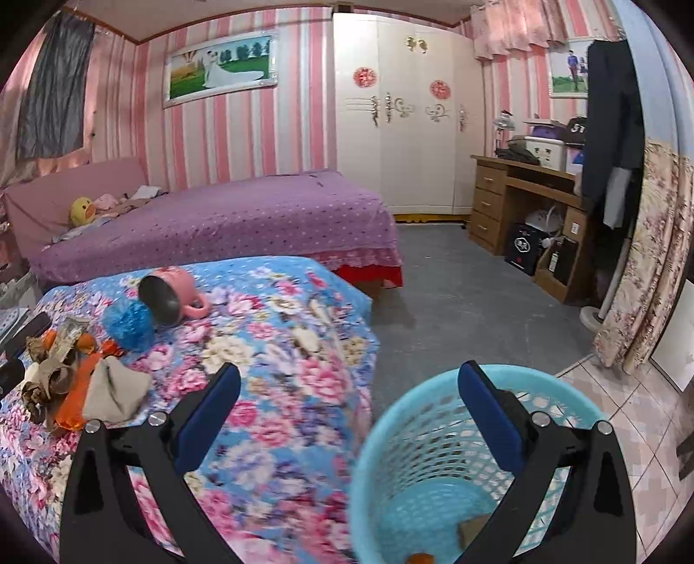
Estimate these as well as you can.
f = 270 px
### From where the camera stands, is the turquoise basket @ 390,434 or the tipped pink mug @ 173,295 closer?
I'd say the turquoise basket.

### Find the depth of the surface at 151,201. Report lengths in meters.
1.883 m or so.

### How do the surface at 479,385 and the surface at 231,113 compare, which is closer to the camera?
It looks like the surface at 479,385 is nearer.

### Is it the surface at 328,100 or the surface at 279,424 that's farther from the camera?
The surface at 328,100 is more distant.

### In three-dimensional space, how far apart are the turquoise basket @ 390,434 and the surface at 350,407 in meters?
0.069 m or so.

